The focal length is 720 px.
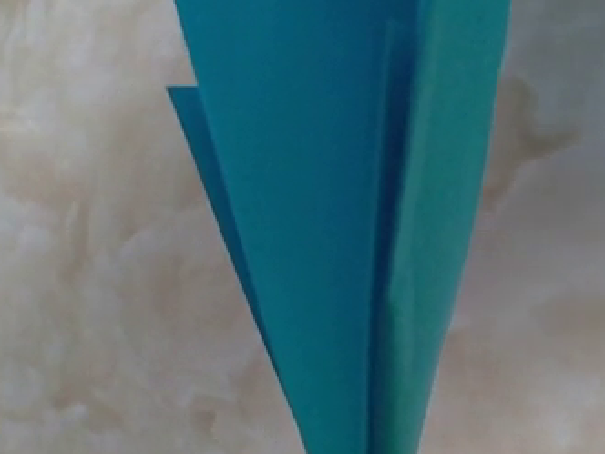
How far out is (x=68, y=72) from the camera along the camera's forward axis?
12.18 inches

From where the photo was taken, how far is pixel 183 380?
27.7 cm

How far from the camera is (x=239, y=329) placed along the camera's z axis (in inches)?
10.09

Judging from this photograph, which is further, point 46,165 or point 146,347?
point 46,165

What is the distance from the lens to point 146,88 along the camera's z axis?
279 millimetres

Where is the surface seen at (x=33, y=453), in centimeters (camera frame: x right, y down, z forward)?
(-12.8, 10.8, 34.9)

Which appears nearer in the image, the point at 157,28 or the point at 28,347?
the point at 157,28

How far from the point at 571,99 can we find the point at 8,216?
0.267 m

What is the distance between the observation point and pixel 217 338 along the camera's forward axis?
0.264m

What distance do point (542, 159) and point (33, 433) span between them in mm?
276

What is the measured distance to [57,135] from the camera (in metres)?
0.317

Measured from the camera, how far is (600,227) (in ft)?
0.571

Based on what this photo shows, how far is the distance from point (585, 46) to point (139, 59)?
17.0 centimetres

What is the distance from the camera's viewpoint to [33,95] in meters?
0.327

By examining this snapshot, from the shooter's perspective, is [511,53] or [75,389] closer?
[511,53]

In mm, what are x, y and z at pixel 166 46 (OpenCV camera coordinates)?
(-49, -66, 271)

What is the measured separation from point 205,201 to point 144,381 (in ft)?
0.269
